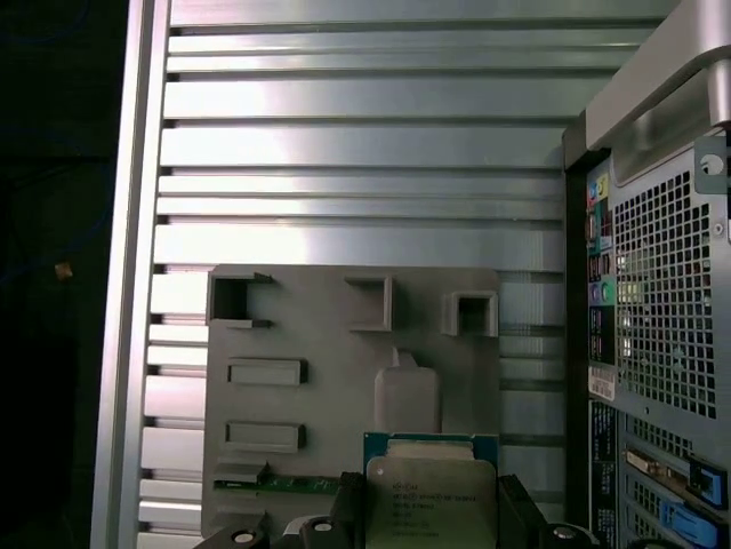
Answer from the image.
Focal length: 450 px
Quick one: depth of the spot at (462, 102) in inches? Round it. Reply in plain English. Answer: 14 inches or so.
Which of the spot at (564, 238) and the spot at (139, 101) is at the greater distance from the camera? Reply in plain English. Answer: I think the spot at (139, 101).
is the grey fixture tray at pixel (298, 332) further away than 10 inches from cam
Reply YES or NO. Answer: YES
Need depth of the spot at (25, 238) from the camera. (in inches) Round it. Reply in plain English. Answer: The camera is 48 inches from the spot at (25, 238).
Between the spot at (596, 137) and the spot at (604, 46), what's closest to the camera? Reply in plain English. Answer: It looks like the spot at (596, 137) is nearer.
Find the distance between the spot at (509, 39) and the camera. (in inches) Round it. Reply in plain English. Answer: 14 inches or so.
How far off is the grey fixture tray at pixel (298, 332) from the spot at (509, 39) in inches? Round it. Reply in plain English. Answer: Somewhere around 11 inches.
